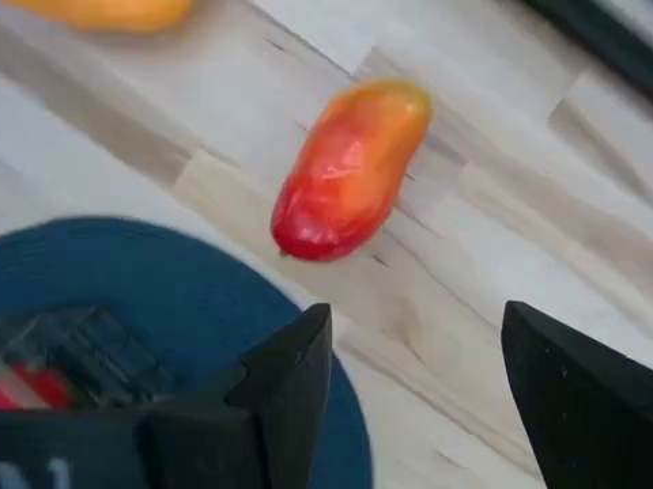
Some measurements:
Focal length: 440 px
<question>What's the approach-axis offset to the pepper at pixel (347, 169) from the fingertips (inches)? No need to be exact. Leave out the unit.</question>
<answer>5</answer>
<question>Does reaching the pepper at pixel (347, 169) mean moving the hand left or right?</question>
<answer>left</answer>
